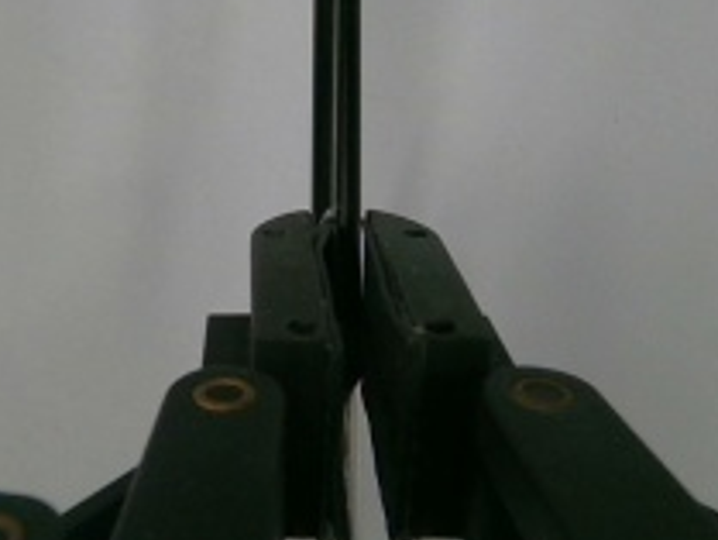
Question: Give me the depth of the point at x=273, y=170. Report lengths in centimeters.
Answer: 16.7 cm.

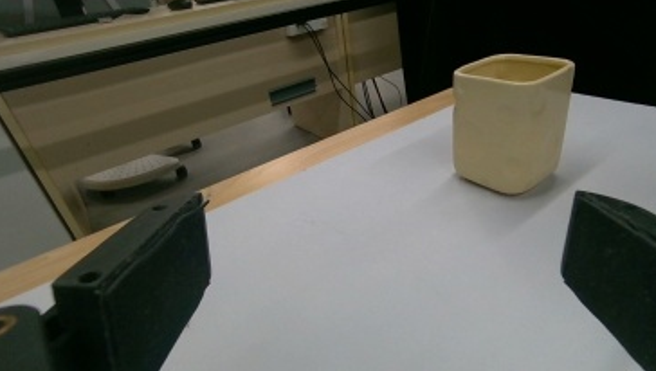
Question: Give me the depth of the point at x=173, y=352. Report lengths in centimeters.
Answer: 26.5 cm.

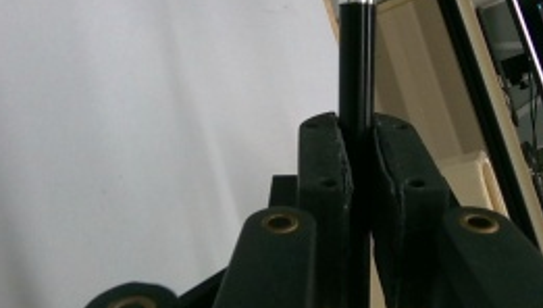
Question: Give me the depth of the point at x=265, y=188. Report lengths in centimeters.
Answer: 24.7 cm.

